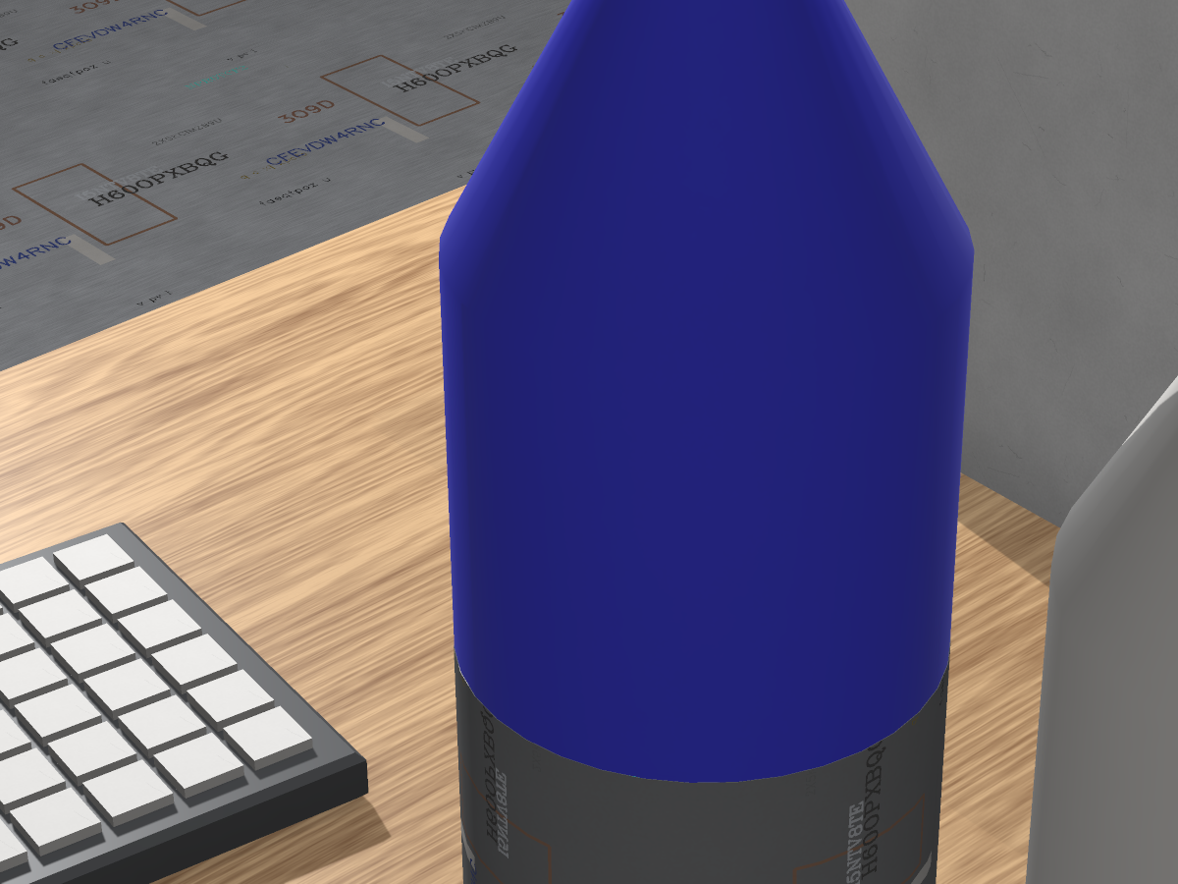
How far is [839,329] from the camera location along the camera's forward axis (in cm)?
47.5

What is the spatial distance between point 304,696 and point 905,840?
28.6 centimetres

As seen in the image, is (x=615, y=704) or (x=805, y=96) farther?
(x=615, y=704)

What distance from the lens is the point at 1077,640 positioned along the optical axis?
0.412 m

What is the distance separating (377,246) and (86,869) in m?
0.337

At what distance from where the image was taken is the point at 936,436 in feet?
1.640

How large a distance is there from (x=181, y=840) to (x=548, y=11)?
264.9cm

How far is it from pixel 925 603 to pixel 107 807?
280 millimetres

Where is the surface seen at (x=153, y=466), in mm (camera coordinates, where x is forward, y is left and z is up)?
(893, 126, -7)

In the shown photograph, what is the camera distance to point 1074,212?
81.3 centimetres

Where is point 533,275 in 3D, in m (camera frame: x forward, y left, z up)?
(0.481, 0.009, 0.026)

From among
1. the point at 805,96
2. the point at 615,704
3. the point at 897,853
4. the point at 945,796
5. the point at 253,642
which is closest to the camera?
the point at 805,96

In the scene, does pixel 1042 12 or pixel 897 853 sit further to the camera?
pixel 1042 12

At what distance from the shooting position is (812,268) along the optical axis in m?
0.473

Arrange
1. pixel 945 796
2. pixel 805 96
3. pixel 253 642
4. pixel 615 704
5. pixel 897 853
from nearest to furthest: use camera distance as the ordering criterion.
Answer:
pixel 805 96, pixel 615 704, pixel 897 853, pixel 945 796, pixel 253 642

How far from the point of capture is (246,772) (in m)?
0.746

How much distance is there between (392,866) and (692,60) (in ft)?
1.044

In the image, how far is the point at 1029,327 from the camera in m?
0.842

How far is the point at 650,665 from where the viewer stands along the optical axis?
0.501 meters

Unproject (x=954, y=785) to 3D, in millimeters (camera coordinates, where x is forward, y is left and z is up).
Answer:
(762, -90, -85)

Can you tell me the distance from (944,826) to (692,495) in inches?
11.31

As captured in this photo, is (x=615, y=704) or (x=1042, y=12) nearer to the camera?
(x=615, y=704)

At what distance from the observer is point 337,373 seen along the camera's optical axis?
36.92 inches
